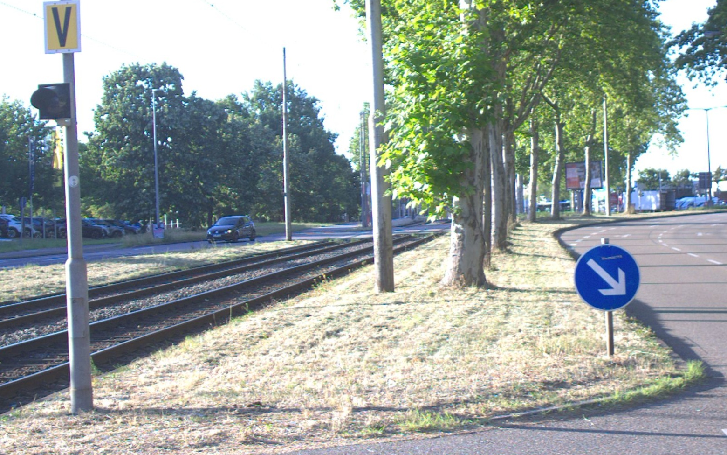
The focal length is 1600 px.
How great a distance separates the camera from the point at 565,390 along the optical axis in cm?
1256

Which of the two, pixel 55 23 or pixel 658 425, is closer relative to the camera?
pixel 658 425

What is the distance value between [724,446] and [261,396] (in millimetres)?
3990

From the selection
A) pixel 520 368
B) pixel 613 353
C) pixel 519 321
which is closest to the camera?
pixel 520 368

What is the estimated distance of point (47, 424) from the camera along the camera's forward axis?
1153 cm

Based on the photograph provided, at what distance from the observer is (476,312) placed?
20.9 metres

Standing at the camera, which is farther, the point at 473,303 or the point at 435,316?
the point at 473,303

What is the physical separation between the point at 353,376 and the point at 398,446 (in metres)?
3.82

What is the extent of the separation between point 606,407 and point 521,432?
4.19 ft

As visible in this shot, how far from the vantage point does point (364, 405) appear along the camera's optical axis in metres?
11.7

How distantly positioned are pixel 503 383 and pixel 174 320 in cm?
1379

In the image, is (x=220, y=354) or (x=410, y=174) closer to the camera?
(x=220, y=354)

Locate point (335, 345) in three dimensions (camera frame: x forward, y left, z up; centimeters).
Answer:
(1747, 31, -128)

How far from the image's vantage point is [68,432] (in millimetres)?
11038

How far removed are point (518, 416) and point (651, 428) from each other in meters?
0.94

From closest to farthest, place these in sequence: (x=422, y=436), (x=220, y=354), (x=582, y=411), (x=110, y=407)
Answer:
(x=422, y=436) < (x=582, y=411) < (x=110, y=407) < (x=220, y=354)

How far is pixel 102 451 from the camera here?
10.3 meters

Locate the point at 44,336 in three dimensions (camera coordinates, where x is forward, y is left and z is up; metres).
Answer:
(23.03, 4.59, -1.56)

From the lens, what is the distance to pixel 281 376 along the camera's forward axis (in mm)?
14480

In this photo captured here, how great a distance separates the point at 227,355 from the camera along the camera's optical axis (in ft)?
55.0

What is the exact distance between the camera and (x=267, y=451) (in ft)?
33.5

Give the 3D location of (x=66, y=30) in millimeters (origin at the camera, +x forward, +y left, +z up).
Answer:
(12274, 2282, 1502)

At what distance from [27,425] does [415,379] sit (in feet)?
11.1
